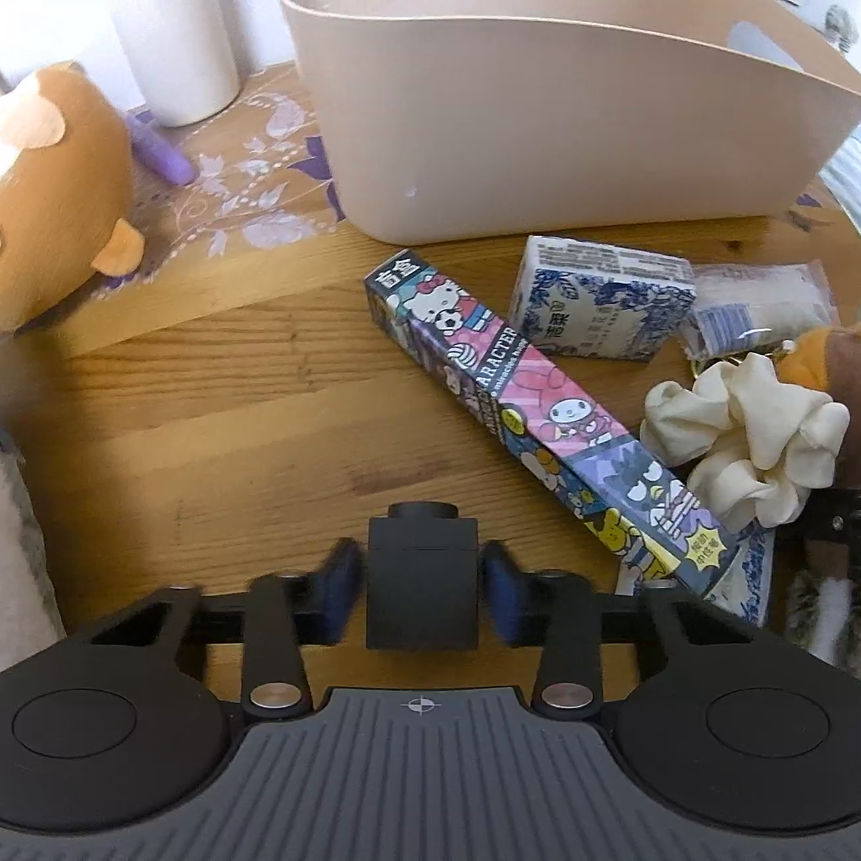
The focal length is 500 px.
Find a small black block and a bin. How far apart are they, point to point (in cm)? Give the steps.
Small black block: at (422, 590), depth: about 12.4 cm
Bin: at (556, 133), depth: about 14.3 cm
Difference across the image: about 15.2 cm
Depth difference = 14.3 - 12.4 = 1.9 cm
Straight-line distance = sqrt(difference across the image^2 + depth difference^2) = sqrt(15.2^2 + 1.9^2) = 15.3 cm
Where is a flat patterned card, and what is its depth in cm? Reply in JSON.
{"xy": [755, 583], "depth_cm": 15.0}
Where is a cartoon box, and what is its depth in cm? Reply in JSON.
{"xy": [530, 424], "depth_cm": 14.9}
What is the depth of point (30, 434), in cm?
17.6
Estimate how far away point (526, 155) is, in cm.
15.3
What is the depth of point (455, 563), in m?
0.126
